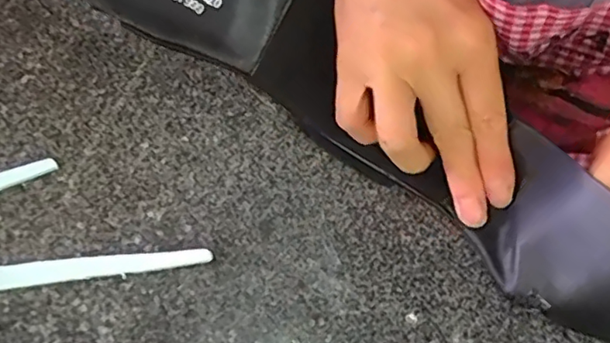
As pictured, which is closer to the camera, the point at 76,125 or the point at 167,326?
the point at 167,326

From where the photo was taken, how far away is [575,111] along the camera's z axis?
14.91 inches

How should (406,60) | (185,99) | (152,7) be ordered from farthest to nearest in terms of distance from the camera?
(185,99) → (152,7) → (406,60)

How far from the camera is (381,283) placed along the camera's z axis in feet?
0.91

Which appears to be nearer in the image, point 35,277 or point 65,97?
point 35,277

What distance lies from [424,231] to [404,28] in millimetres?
103

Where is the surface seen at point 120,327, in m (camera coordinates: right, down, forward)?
(-0.082, 0.070, 0.286)

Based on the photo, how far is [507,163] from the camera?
0.27 meters

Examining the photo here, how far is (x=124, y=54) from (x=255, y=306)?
159 mm

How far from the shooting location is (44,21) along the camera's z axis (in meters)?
0.35

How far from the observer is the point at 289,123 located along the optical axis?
311 millimetres

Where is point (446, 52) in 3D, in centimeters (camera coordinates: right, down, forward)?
(6.2, -5.2, 23.9)

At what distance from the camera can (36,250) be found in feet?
0.99

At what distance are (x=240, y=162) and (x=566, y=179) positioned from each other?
164 mm

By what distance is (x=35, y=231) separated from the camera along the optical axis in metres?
0.31

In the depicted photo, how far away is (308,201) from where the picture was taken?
295mm

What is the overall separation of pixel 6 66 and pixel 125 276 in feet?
0.46

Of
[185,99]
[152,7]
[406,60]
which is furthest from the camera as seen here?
[185,99]

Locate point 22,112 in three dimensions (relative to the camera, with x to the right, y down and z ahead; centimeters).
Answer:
(-14.6, -3.3, 32.7)

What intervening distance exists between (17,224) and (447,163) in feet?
0.69

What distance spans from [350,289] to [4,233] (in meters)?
0.17

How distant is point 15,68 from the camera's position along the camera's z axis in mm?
337
